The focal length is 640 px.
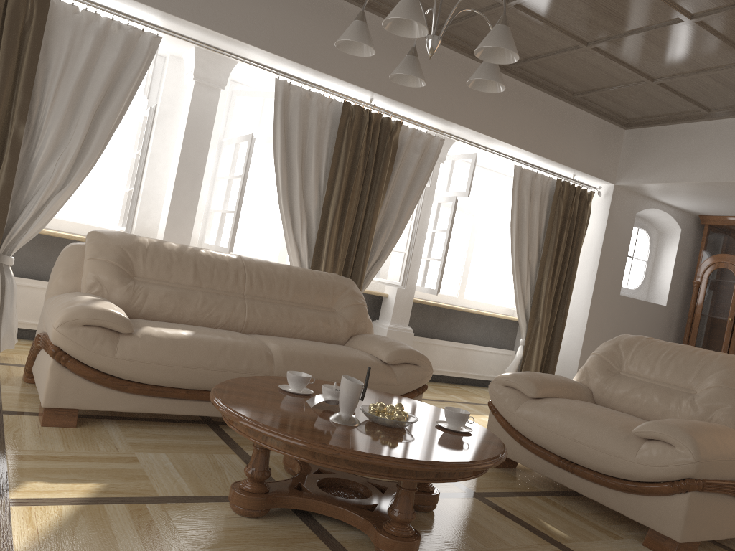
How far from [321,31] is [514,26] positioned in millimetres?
1385

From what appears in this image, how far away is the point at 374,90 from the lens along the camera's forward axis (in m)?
4.82

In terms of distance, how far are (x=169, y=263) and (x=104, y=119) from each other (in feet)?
3.80

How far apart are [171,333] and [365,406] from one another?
1.15 m

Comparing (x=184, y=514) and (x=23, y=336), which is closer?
(x=184, y=514)

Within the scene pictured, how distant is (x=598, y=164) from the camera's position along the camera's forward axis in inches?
243

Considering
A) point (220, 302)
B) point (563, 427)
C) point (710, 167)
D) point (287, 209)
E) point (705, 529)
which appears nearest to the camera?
point (705, 529)

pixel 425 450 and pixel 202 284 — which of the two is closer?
pixel 425 450

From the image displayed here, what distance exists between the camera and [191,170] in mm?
4706

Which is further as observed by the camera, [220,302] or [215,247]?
[215,247]

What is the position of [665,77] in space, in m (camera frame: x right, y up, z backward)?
(2.32, 1.54, -4.95)

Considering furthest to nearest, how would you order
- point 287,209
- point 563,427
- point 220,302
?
point 287,209
point 220,302
point 563,427

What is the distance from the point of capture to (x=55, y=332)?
2762mm

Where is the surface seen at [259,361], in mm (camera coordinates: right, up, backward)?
(-552, -442, -3254)

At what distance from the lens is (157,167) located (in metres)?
4.93

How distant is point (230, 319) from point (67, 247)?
0.99 meters

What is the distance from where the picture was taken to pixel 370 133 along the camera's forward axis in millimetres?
4963

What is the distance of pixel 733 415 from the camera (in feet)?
10.2

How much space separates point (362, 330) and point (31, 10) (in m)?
2.77

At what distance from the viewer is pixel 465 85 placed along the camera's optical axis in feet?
17.2

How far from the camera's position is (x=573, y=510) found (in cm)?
311

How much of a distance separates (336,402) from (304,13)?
3098mm

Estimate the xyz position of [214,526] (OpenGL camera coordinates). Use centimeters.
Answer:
(-51, -84, -213)
